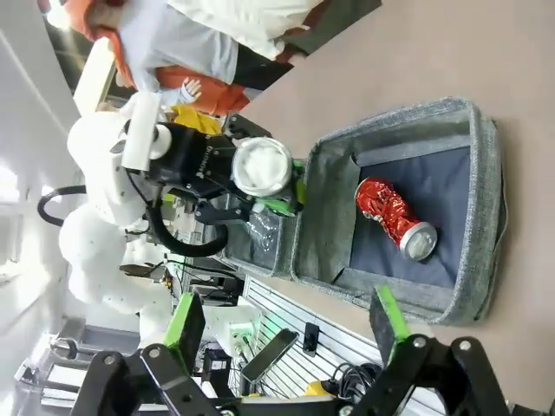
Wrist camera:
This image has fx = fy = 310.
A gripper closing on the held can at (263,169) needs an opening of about 6 centimeters.
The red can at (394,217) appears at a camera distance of 36 centimeters.
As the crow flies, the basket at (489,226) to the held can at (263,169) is 21 centimeters.
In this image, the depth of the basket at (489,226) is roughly 24 centimeters.
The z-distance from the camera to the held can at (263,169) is 28 centimeters.
